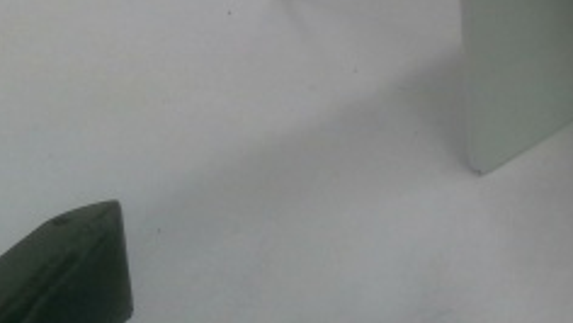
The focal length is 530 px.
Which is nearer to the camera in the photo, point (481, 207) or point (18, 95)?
point (481, 207)

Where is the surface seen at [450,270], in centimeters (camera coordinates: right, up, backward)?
(4.8, -3.2, -15.1)

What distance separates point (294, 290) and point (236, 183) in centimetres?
4.6

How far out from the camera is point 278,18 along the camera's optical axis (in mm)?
251

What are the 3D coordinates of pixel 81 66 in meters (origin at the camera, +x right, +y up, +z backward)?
(-0.084, 0.039, -0.224)

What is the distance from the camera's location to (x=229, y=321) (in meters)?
0.14

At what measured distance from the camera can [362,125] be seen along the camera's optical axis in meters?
0.20

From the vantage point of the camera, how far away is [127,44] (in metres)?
0.23

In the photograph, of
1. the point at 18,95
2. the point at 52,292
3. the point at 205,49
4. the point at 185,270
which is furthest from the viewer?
the point at 205,49

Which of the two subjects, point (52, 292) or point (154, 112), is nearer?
point (52, 292)

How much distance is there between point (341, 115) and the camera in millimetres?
201

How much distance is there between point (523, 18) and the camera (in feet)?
0.54

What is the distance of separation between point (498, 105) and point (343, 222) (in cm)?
6.4

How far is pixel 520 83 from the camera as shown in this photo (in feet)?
0.56

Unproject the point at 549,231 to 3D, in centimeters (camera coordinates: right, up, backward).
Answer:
(8.3, -2.2, -16.0)

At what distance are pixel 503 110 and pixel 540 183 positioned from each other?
2.8cm

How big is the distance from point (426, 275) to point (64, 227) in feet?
0.34

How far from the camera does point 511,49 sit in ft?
0.54

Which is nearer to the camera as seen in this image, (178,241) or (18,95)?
(178,241)

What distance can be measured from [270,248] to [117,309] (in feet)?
0.24

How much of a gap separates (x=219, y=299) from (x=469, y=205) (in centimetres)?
8.5

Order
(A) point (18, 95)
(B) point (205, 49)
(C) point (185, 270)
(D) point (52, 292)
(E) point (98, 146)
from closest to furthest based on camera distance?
(D) point (52, 292)
(C) point (185, 270)
(E) point (98, 146)
(A) point (18, 95)
(B) point (205, 49)

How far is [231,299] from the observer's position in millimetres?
146
